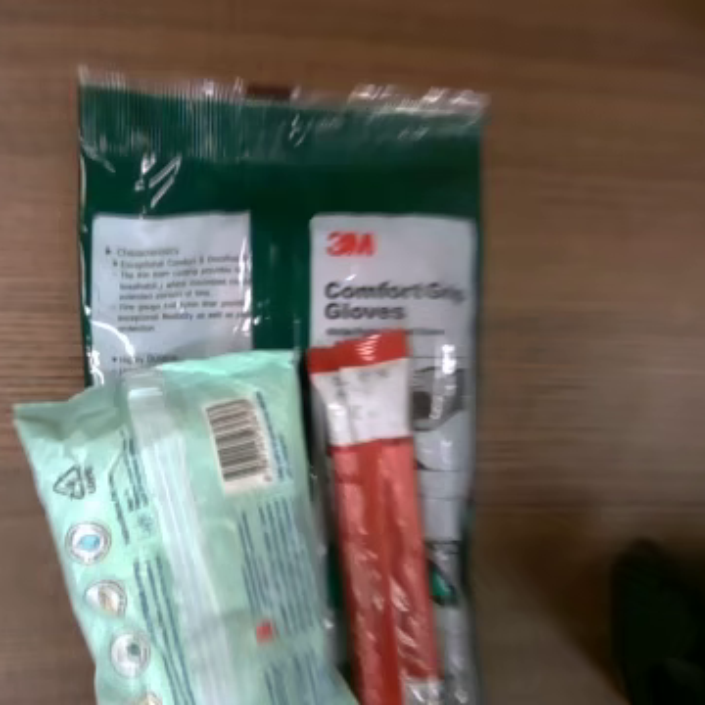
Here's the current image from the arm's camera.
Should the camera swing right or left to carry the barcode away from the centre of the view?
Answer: Right
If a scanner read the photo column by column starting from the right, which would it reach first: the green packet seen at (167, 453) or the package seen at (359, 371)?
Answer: The package
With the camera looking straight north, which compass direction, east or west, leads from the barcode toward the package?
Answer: East
